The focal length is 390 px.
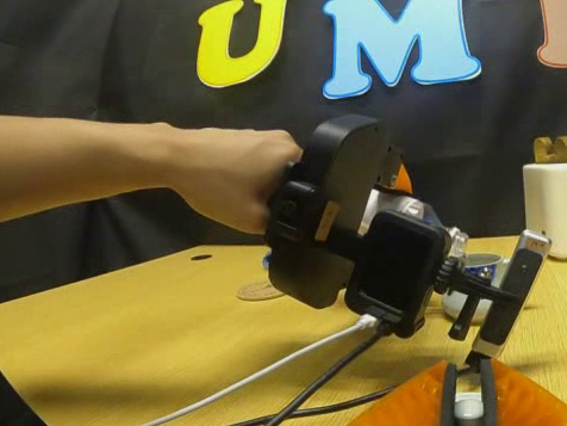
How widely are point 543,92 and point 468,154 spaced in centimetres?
22.3

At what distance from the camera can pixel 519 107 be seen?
621mm

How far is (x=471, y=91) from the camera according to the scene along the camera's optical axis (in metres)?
0.661

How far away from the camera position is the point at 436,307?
0.395 m

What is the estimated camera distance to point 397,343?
1.079 feet

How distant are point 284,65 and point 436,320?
737 millimetres

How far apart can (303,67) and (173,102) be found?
40.2 cm

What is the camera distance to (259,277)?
0.666 metres

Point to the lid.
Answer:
(468, 412)

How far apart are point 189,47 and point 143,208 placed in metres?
0.499

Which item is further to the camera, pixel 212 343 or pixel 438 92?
pixel 438 92

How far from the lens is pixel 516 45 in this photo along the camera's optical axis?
1.983 feet

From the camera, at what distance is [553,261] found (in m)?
0.444

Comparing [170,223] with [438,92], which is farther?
[170,223]

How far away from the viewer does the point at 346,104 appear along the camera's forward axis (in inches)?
31.09

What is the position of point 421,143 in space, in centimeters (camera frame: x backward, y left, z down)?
(-72.6, -27.7, -16.3)

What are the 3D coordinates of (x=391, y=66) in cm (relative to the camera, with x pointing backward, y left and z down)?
(-73.2, -20.7, -35.6)

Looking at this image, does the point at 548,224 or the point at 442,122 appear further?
the point at 442,122
